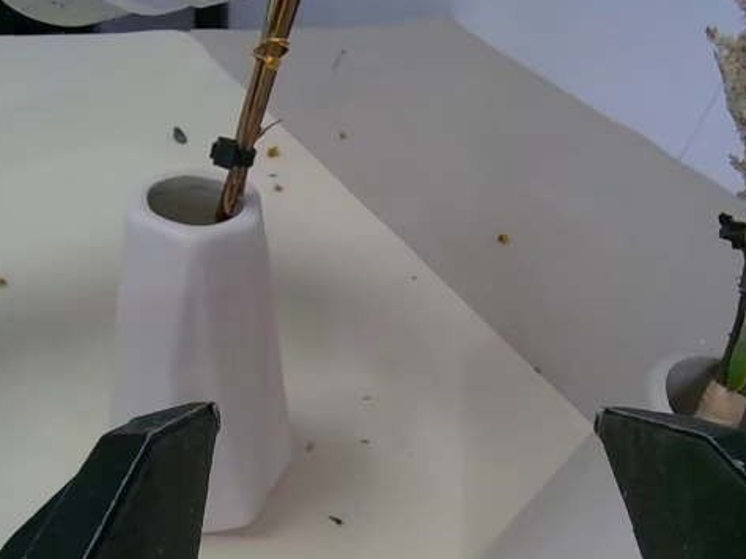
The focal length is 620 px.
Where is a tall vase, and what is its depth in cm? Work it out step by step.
Pixel: (197, 322)
Opposite edges: (117, 362), (277, 343)
Span in pixels = sqrt((277 - 117)**2 + (362 - 343)**2) = 161 px
Real span ~ 5.7 cm
Depth = focal length * real span / span in pixels = 620 * 5.7 / 161 = 22.0 cm
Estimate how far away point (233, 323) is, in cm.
20.9
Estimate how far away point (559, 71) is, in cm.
72.4
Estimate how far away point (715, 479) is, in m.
0.074
